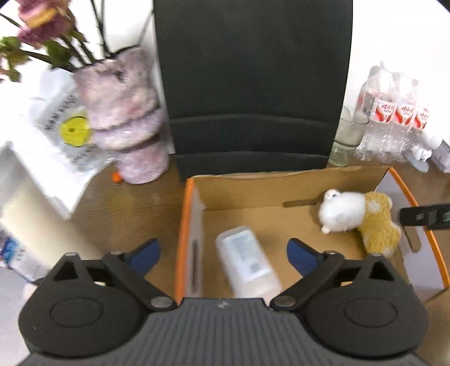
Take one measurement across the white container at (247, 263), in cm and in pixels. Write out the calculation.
Real span ~ 4.4 cm
Opposite edges: (226, 276), (268, 260)
Span in pixels = sqrt((268 - 226)**2 + (276 - 260)**2) = 45 px
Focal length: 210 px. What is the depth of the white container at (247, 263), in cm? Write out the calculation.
Distance = focal length * real span / span in pixels = 210 * 4.4 / 45 = 20.5 cm
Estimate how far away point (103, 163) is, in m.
0.43
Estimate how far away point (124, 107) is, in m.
0.26
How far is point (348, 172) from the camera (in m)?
0.27
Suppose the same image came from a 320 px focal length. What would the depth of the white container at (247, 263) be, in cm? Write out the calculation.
Distance = focal length * real span / span in pixels = 320 * 4.4 / 45 = 31.3 cm
